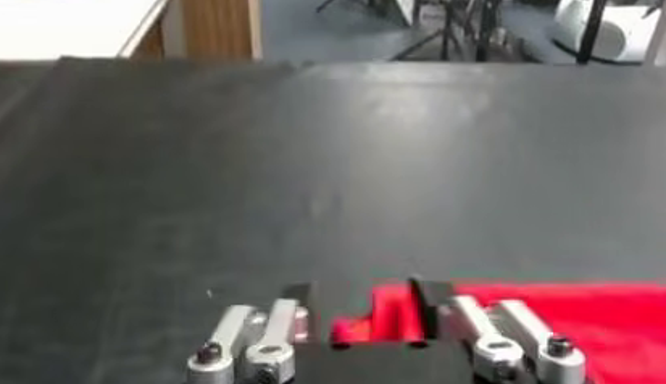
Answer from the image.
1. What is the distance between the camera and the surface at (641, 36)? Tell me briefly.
The surface at (641, 36) sits about 2.58 meters away.
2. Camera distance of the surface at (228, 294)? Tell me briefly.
0.27 meters.
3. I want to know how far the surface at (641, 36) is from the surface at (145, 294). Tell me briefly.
It's about 2.96 meters.
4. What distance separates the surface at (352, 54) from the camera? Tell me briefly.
Its depth is about 2.63 meters.
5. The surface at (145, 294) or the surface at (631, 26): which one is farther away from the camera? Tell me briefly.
The surface at (631, 26) is farther.
